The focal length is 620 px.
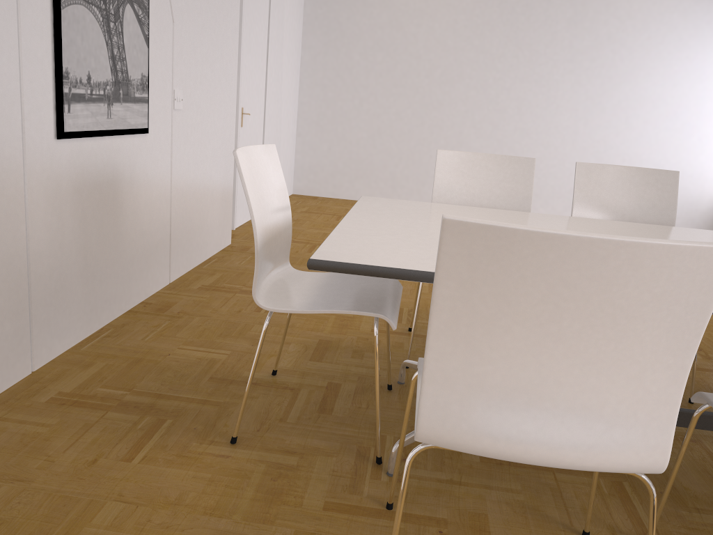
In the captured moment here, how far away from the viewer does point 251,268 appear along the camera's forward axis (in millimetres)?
4092

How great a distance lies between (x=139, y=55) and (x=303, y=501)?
7.20ft

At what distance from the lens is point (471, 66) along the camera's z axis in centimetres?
704

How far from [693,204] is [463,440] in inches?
277

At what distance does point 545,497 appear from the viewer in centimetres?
185

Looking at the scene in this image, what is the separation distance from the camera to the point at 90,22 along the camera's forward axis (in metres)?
2.48

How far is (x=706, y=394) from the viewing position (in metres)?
1.51

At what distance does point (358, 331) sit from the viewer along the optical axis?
3099mm

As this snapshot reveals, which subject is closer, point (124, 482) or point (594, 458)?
point (594, 458)

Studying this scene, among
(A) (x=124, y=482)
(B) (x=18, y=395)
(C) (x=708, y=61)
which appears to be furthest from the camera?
(C) (x=708, y=61)

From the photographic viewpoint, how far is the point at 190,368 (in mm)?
2519

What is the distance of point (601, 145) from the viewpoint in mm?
7069

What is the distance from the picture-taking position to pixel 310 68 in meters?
7.25

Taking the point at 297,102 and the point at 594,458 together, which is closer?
the point at 594,458

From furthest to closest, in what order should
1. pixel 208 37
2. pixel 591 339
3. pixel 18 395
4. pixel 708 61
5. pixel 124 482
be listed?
pixel 708 61 → pixel 208 37 → pixel 18 395 → pixel 124 482 → pixel 591 339

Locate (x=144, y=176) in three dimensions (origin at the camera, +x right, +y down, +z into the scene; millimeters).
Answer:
(-1080, -397, 3144)

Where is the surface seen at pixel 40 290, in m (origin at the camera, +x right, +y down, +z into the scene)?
(-1.21, 0.14, 2.37)

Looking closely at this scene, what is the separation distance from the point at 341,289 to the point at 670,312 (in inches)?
48.2

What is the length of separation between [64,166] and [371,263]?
155 centimetres

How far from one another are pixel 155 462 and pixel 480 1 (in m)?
6.41

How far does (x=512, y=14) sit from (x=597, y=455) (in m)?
6.62

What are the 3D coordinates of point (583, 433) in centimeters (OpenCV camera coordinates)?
(42, 33, 113)

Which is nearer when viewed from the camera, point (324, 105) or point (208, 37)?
point (208, 37)
